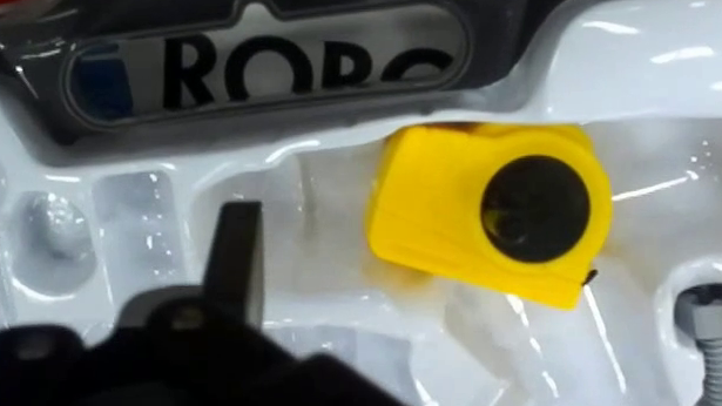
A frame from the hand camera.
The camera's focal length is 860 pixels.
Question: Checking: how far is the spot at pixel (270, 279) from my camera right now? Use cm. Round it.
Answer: 25 centimetres

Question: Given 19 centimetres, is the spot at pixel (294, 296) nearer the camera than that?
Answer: Nope

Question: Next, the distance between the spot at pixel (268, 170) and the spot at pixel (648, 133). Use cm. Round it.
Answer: 11 centimetres

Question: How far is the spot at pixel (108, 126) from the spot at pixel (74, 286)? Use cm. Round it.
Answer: 5 centimetres

